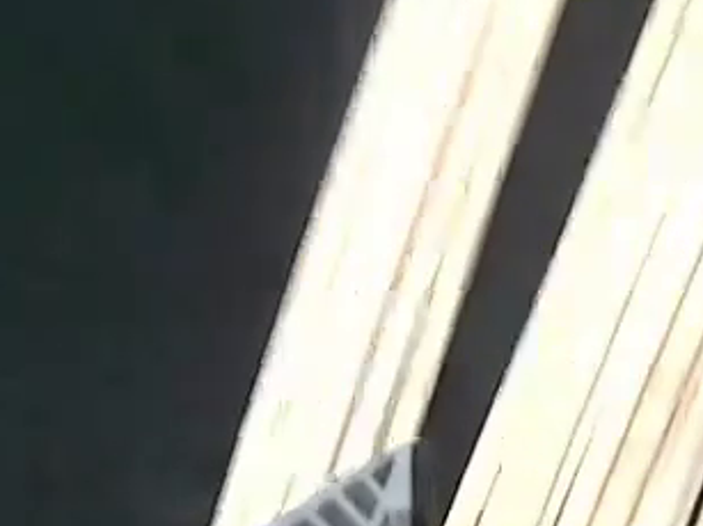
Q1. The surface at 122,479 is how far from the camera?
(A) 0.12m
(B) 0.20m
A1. B

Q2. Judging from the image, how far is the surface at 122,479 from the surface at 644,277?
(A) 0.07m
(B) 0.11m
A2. B

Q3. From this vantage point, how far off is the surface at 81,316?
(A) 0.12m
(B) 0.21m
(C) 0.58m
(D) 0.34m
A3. B

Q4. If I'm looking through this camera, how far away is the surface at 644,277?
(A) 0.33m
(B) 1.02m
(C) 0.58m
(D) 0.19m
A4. D

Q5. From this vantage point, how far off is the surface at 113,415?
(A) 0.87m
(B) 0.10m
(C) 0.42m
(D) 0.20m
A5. D

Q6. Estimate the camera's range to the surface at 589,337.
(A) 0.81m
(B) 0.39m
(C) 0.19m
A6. C

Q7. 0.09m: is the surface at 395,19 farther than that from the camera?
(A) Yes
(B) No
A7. A

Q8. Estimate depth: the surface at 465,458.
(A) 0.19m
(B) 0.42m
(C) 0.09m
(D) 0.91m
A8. A

